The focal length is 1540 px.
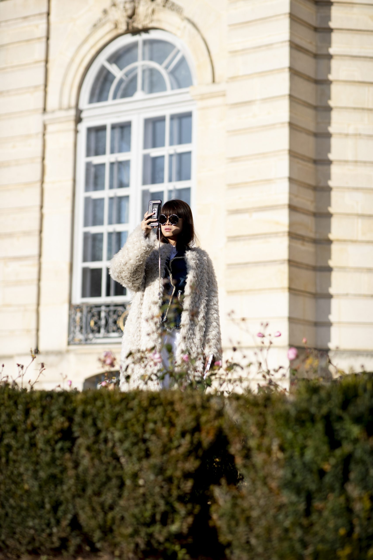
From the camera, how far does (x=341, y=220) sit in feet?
58.6

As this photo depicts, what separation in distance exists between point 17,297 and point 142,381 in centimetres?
1145

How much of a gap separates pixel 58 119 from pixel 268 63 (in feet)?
12.5

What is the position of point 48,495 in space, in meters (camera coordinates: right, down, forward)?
(-0.64, 1.00, 7.14)

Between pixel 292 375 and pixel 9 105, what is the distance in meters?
13.6

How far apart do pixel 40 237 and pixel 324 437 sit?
48.0 ft

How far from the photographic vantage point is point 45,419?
23.7 ft

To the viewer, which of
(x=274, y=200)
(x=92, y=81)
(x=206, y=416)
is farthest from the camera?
(x=92, y=81)

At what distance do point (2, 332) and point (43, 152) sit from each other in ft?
8.04

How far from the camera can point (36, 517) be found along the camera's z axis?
7207 mm

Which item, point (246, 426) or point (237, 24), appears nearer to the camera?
point (246, 426)

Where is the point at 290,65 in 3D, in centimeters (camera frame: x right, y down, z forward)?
(118, -242, 1745)

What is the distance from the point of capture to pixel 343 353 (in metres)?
17.2

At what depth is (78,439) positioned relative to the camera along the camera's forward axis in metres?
7.07

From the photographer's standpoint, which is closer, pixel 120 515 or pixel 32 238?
pixel 120 515

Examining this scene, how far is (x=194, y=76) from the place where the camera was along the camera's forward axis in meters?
19.1

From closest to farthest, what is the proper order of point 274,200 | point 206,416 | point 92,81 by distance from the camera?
point 206,416 < point 274,200 < point 92,81

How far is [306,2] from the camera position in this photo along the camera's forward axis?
17922 millimetres

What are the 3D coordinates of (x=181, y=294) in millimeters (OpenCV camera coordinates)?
(-35, 93, 9883)

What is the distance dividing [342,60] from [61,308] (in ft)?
15.7

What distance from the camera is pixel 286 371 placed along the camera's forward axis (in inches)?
435

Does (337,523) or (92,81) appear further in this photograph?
(92,81)

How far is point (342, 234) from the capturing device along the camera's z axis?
1781cm
